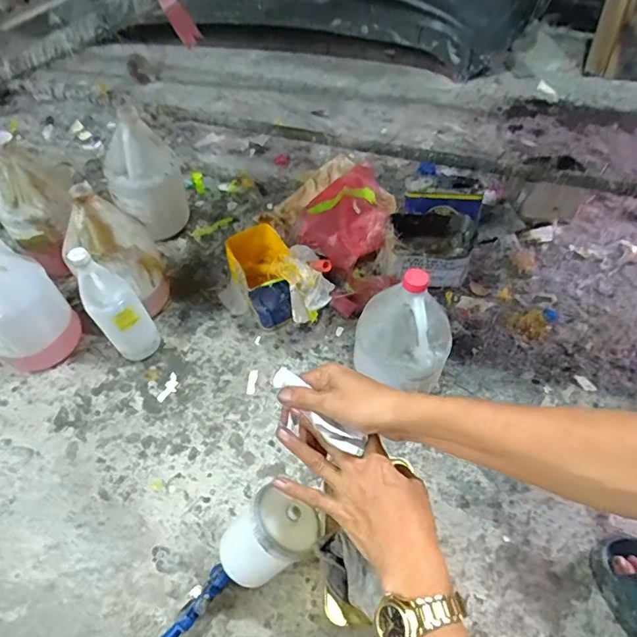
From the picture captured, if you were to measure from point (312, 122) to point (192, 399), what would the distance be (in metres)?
0.875

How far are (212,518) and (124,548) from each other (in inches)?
5.40

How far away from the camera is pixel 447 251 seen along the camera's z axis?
98.6 cm

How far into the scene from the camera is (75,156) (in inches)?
50.24

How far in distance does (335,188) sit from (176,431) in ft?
2.013

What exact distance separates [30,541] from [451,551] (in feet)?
2.122

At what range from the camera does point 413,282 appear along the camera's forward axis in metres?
0.740

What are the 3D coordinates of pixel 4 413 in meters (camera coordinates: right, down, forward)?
(-0.566, 0.172, 0.857)

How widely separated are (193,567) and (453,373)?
0.550m

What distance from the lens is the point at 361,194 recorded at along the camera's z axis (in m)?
1.061

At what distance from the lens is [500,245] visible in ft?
3.530

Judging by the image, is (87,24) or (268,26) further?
(268,26)

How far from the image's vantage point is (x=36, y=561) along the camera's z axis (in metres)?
0.717

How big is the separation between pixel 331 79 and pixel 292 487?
1405mm

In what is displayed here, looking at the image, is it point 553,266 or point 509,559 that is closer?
point 509,559

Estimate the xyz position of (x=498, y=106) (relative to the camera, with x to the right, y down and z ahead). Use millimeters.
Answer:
(525, -619, 1384)

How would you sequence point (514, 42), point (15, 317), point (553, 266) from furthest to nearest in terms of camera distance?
point (514, 42), point (553, 266), point (15, 317)

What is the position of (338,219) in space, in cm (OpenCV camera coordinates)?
(4.3, -21.2, 101.7)

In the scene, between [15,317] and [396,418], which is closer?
[396,418]

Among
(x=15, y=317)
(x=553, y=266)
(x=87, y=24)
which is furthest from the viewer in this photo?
(x=553, y=266)

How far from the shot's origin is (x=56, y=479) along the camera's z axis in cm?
78.8

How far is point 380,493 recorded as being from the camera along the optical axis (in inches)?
16.30

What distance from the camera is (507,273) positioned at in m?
1.020
